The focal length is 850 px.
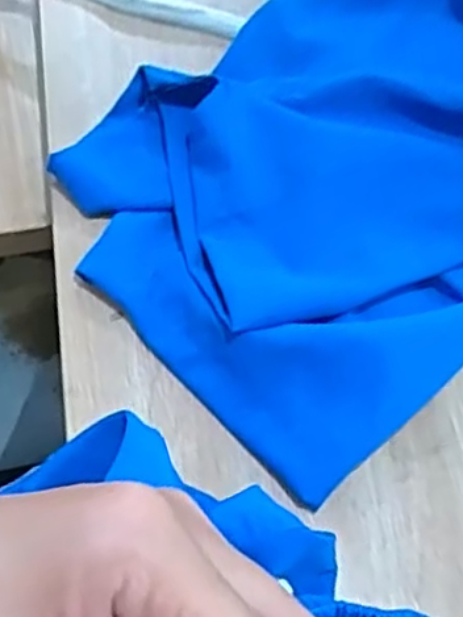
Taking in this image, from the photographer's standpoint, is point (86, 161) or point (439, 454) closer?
point (439, 454)

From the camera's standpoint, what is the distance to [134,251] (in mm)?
462

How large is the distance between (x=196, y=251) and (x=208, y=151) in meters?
0.058

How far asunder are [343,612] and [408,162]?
275mm

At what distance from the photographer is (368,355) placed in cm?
41.5

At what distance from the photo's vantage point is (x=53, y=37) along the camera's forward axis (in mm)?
542

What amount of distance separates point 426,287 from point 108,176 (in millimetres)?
185

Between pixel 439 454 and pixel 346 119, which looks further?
pixel 346 119

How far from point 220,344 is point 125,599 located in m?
0.272

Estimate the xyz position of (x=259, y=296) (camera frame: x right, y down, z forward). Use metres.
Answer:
(0.014, -0.005, 0.433)

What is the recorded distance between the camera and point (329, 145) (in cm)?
47.3

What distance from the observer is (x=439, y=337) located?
0.422 metres

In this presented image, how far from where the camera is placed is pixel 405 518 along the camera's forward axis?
0.410 metres

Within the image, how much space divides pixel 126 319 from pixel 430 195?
0.172 metres

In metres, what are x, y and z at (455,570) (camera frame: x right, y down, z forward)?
(0.107, 0.126, 0.400)

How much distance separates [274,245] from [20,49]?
0.270 m

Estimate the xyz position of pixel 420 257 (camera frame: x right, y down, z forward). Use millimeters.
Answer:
(97, -25, 453)

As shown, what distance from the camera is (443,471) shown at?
423 millimetres

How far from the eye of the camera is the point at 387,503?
412 millimetres

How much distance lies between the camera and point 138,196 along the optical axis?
47.7cm

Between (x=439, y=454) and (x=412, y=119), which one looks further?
(x=412, y=119)
